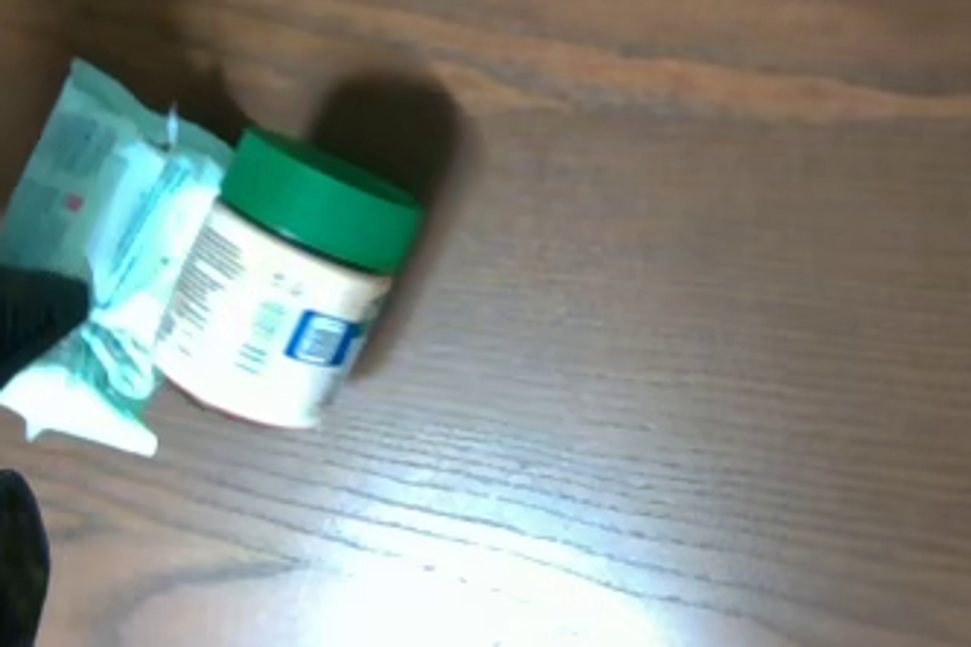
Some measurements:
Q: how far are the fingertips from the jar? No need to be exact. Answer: around 21 cm
